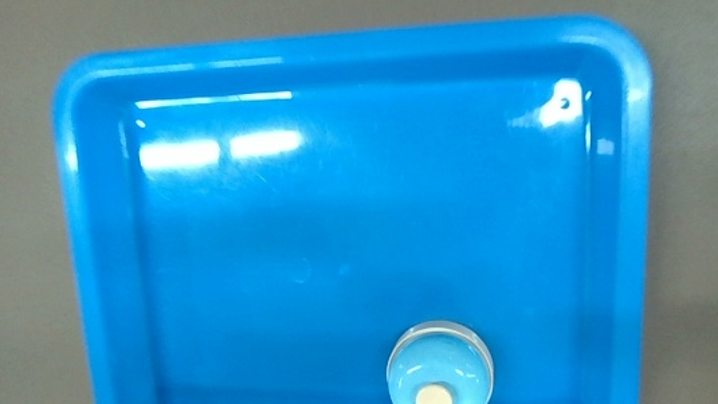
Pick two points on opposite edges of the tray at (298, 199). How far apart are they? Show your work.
Real size ≈ 32.8 cm
Opposite edges: (79, 293), (642, 250)
Size in pixels = √((642 − 79)² + (293 − 250)²) = 565 px
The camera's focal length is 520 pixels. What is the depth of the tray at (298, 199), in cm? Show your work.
Distance from the camera = focal length × real size ÷ size in pixels = 520 × 32.8 ÷ 565 = 30.2 cm
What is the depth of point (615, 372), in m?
0.28
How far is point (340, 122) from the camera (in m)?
0.31
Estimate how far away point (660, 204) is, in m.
0.29
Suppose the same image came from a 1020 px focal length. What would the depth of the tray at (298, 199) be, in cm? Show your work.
Distance from the camera = focal length × real size ÷ size in pixels = 1020 × 32.8 ÷ 565 = 59.2 cm
